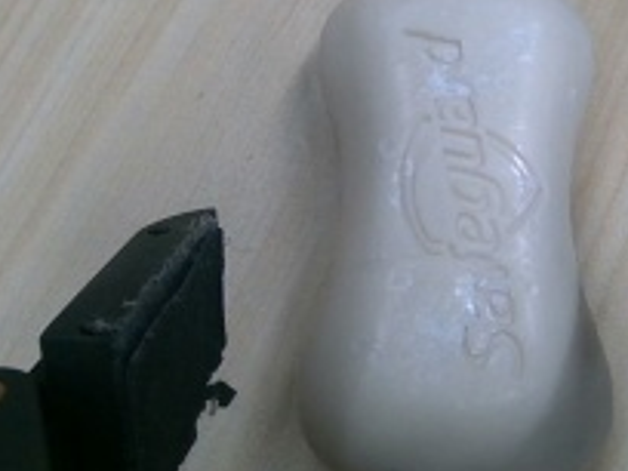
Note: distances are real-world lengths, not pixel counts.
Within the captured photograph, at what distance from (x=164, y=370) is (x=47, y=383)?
0.041 feet

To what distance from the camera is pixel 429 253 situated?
0.335ft

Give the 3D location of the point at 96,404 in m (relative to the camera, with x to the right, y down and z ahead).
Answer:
(-0.021, 0.017, 0.069)

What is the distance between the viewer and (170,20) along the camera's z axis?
15.3 centimetres

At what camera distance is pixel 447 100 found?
4.25 inches

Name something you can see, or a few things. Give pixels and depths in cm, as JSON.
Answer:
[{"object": "soap", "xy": [460, 226], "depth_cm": 10.3}]

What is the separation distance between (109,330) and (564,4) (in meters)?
0.096

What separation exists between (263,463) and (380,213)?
0.183 ft

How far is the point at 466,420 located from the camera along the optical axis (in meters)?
0.098

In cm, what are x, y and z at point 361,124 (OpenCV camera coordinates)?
(0.8, -1.9, 11.2)

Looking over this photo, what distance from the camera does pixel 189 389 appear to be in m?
0.085

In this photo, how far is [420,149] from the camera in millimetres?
107

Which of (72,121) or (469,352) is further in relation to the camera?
(72,121)

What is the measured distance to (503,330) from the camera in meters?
0.098

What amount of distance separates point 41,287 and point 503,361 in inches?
3.74

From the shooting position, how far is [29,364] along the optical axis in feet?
0.457

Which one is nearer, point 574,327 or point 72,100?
point 574,327
